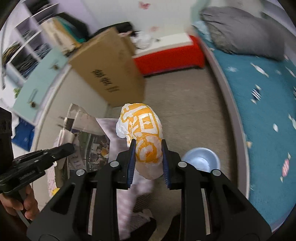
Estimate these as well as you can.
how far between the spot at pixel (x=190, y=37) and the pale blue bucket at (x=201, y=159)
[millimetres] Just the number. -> 1306
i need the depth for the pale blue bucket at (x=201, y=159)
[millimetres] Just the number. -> 743
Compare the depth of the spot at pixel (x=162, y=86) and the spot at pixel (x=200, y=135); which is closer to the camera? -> spot at pixel (x=200, y=135)
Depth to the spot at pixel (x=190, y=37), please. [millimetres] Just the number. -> 1076
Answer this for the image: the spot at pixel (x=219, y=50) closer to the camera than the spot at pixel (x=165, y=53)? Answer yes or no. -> yes
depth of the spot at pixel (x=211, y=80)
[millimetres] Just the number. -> 1116
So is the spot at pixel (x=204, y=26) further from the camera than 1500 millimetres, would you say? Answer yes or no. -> no
